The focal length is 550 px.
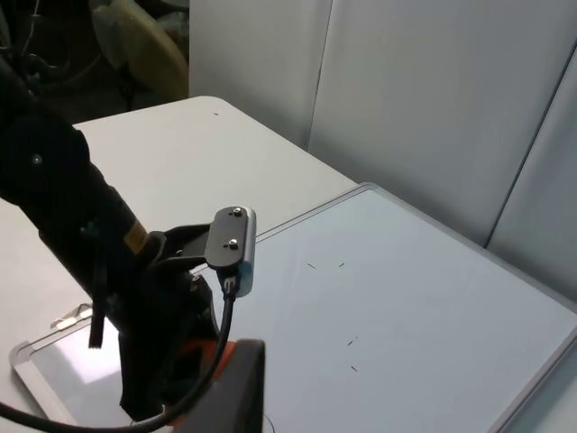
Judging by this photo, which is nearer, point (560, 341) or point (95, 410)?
point (95, 410)

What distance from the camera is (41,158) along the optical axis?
0.308m

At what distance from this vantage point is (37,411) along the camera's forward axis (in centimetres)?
51.9

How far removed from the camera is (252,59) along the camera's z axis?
1094mm

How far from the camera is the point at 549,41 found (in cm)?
67.1

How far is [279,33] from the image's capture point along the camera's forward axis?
101.4 cm

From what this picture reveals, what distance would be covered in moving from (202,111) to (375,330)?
0.612 m

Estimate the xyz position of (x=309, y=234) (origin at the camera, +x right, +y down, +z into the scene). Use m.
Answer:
(0.032, 0.003, 0.789)

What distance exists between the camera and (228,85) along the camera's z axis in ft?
3.877

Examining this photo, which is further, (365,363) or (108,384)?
(365,363)

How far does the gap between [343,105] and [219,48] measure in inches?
13.98

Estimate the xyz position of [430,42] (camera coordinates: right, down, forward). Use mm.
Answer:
(205, -272, 794)

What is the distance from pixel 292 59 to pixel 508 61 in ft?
1.364

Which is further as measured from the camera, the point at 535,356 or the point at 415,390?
the point at 535,356

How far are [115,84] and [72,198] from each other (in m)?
2.609

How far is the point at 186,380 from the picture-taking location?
380 mm

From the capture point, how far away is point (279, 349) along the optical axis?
2.004 ft
